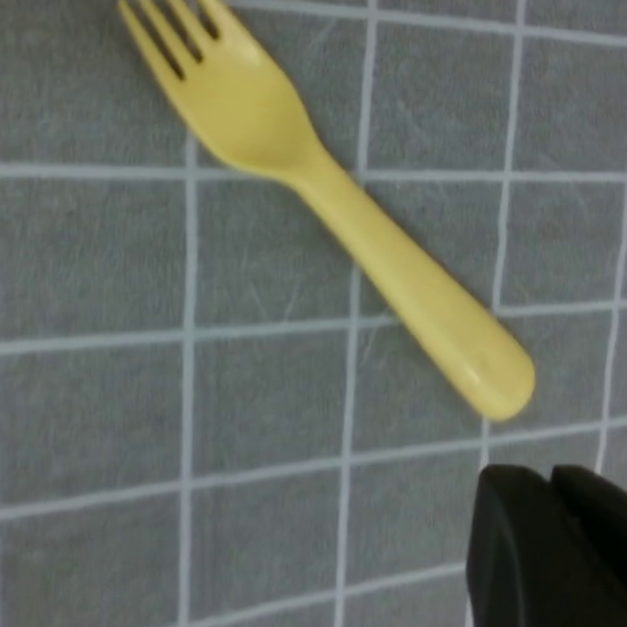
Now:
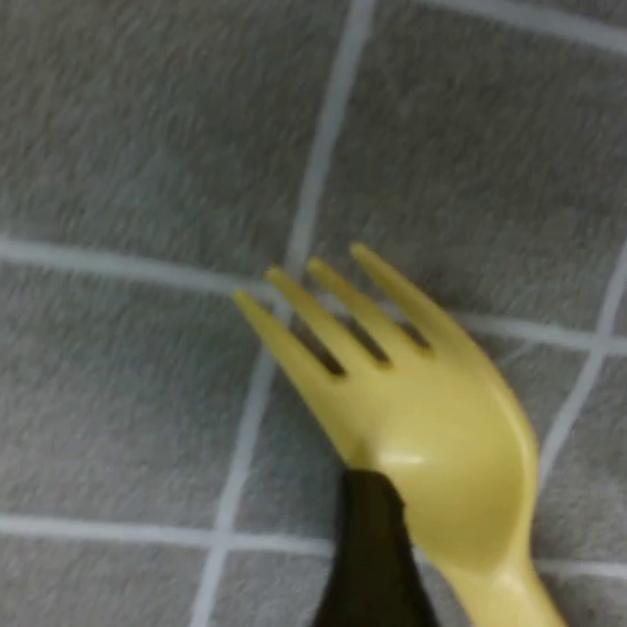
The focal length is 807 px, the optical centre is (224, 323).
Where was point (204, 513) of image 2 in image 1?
[177, 155]
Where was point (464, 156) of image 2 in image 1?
out of view
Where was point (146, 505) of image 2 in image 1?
[143, 152]
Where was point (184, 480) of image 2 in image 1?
[162, 133]
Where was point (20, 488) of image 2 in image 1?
[66, 145]
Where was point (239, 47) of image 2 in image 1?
out of view
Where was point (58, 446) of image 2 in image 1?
[83, 114]
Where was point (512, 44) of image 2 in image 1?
out of view
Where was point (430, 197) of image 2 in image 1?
out of view
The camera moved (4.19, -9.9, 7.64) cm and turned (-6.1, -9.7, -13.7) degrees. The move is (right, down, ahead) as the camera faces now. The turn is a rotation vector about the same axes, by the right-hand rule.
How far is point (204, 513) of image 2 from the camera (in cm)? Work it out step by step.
Same point in image 1: (177, 155)
Lens distortion: small
Without the rotation = (177, 155) rotated by (6.1, 9.7, 13.7) degrees = (367, 72)
Parallax in y = 72 - 513 = -441 px
Pixels from centre = 72 - 323 = -251 px
Depth = (focal length · move down - pixels from centre · move ahead) / parallax = (807 · (-9.9) - (-251) · 7.64) / (-441) = (-7989.3 - (-1917.64)) / (-441) = -6071.66 / (-441) = 13.8 cm
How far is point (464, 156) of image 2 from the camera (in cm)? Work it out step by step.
Same point in image 1: out of view, so can't triangulate
Estimated depth ≈ 12.8 cm
